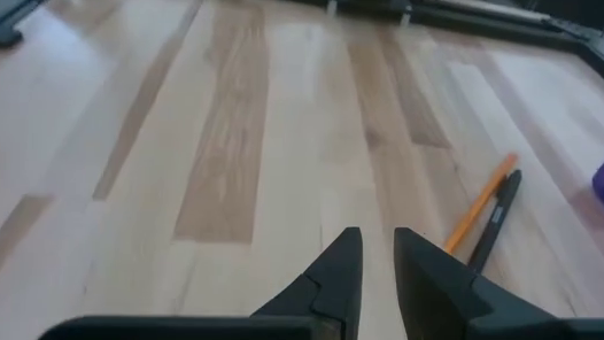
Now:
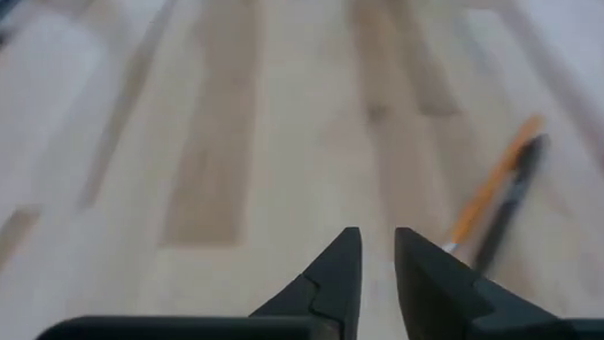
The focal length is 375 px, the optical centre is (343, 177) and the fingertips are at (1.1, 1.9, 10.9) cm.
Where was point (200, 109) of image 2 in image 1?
[212, 121]
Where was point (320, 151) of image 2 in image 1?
[324, 167]
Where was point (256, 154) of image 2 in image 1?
[266, 164]
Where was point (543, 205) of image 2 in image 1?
[521, 230]
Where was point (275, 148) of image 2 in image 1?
[283, 161]
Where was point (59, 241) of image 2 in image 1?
[69, 232]
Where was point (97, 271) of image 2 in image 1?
[107, 263]
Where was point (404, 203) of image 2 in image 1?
[401, 218]
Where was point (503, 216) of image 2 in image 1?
[489, 235]
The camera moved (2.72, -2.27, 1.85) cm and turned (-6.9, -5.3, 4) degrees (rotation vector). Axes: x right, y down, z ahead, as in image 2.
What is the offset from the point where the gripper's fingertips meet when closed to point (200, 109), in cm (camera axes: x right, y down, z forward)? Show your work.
Match in image 1: (212, 121)
Lens distortion: small
Corrected for the turn = (212, 121) rotated by (6.9, 5.3, -4) degrees = (242, 84)
Shift in x = 242 − 200 = 42 px
Pixels from centre = 242 − 343 = -101 px
Depth = (focal length × move right − pixels from centre × move ahead) / shift = (375 × 2.72 − (-101) × 1.85) / 42 = (1020 − (-186.85)) / 42 = 1206.85 / 42 = 28.7 cm
Right of the camera = (x − centre x) × depth / focal length = (200 − 343) × 28.7 / 375 = -10.9 cm
Down from the camera = (y − centre y) × depth / focal length = (109 − 177) × 28.7 / 375 = -5.2 cm
Offset = (right, down, depth) − fingertips = (-10.9, -5.2, 28.7) − (1.1, 1.9, 10.9) = (-12.0, -7.1, 17.8) cm
Between the fingers? no
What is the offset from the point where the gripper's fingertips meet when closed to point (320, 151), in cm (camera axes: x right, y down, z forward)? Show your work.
Match in image 1: (324, 167)
Lens distortion: small
Corrected for the turn = (324, 167) rotated by (6.9, 5.3, -4) degrees = (356, 122)
Shift in x = 356 − 320 = 36 px
Pixels from centre = 356 − 343 = 13 px
Depth = (focal length × move right − pixels from centre × move ahead) / shift = (375 × 2.72 − 13 × 1.85) / 36 = (1020 − 24.05) / 36 = 995.95 / 36 = 27.7 cm
Right of the camera = (x − centre x) × depth / focal length = (320 − 343) × 27.7 / 375 = -1.7 cm
Down from the camera = (y − centre y) × depth / focal length = (151 − 177) × 27.7 / 375 = -1.9 cm
Offset = (right, down, depth) − fingertips = (-1.7, -1.9, 27.7) − (1.1, 1.9, 10.9) = (-2.8, -3.8, 16.8) cm
Between the fingers? no
